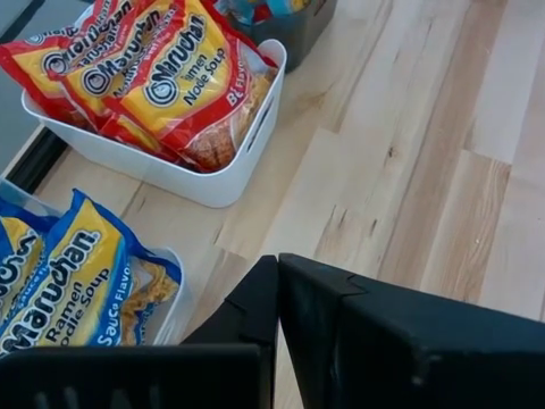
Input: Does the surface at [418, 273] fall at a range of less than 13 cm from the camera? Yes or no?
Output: No
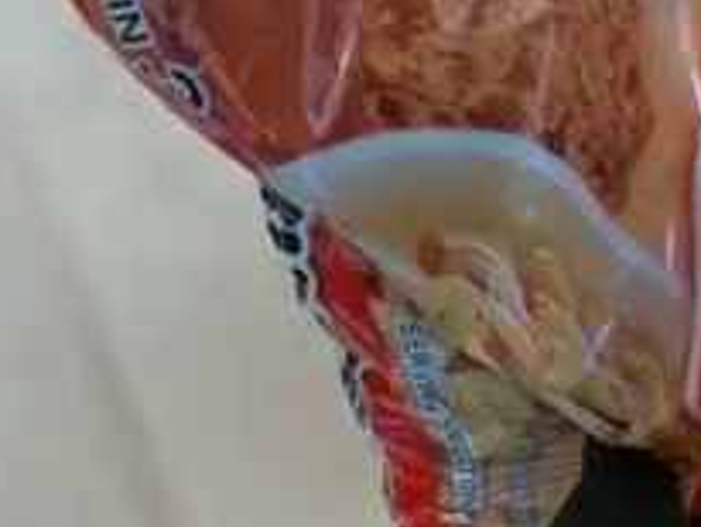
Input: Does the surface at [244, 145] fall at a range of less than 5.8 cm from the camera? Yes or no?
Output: No
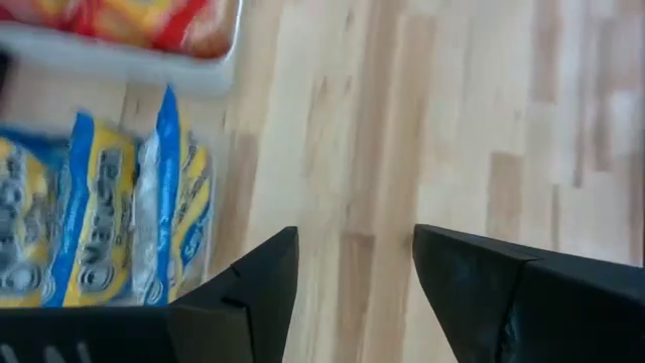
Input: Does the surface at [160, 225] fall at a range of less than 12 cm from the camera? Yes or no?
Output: No
